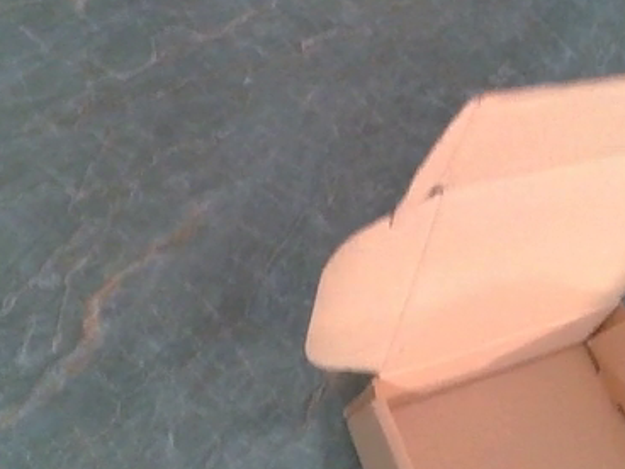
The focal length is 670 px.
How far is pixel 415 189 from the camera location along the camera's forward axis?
203 mm

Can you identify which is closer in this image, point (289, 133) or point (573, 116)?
point (573, 116)

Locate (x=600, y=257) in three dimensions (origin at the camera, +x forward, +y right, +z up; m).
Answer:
(0.290, 0.125, -0.010)

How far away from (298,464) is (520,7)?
1.239 ft

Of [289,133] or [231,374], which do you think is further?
[289,133]

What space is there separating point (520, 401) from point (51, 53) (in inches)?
12.17

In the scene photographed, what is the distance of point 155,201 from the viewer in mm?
337

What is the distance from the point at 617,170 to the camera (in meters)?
0.247

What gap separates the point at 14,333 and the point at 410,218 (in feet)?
0.598

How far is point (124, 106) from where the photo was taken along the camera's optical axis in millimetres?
360

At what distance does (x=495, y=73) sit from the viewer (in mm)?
454

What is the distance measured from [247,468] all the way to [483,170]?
0.537 feet

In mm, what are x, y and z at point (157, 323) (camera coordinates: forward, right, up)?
(307, -71, -40)

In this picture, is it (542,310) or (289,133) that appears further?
(289,133)

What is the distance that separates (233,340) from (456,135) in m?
0.165

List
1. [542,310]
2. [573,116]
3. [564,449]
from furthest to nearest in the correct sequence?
1. [564,449]
2. [542,310]
3. [573,116]

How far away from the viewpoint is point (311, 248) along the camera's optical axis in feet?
1.142

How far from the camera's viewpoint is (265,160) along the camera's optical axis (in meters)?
0.367

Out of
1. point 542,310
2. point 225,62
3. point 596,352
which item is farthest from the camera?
point 225,62

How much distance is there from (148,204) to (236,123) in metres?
0.073

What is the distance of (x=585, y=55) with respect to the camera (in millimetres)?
492

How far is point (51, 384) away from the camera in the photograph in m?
0.283

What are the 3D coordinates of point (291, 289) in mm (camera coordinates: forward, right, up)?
(333, -11, -27)
